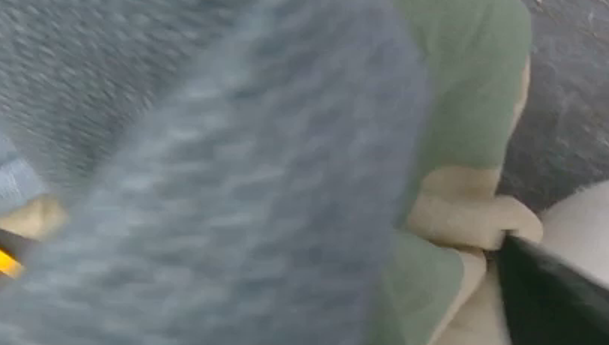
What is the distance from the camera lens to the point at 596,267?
0.714ft

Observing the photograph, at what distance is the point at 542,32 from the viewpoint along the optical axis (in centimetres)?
38.7

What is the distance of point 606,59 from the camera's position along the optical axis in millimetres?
374

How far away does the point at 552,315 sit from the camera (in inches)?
4.28

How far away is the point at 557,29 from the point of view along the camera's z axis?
15.16 inches

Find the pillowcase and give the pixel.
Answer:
[147,206]

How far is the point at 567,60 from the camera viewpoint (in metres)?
0.378
